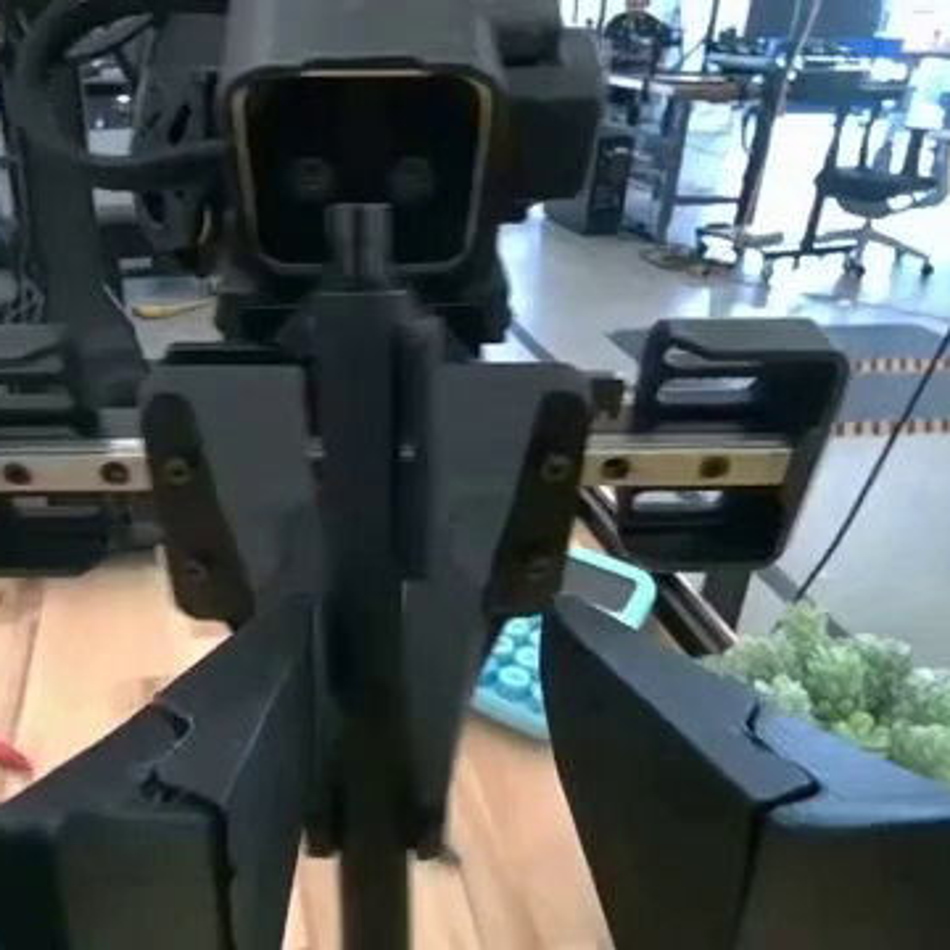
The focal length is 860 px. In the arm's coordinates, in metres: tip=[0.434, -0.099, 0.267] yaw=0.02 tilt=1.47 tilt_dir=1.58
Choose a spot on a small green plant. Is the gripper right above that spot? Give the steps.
Small green plant: at (901, 708)
Where the gripper would land: (438, 688)
Error right in the picture: about 0.182 m
Error up in the picture: about 0.140 m (measured parallel to the ground, though from here the point appears below the landing spot)
Picture right, in the arm's axes = (cos(yaw), sin(yaw)) = (cos(0.02), sin(0.02)) = (1.000, 0.020)
Picture up, in the arm's axes = (-sin(yaw), cos(yaw)) = (-0.020, 1.000)
Move = error right * picture right + error up * picture up = 0.182 * (1.000, 0.020) + 0.140 * (-0.020, 1.000) = (0.179, 0.144) m
Target = tip + move = (0.434, -0.099) + (0.179, 0.144) = (0.613, 0.045) m
Length of the move = sqrt(0.179^2 + 0.144^2) = 0.230 m
Lined up (within 0.02 m)? 0.230 >= 0.02, so no
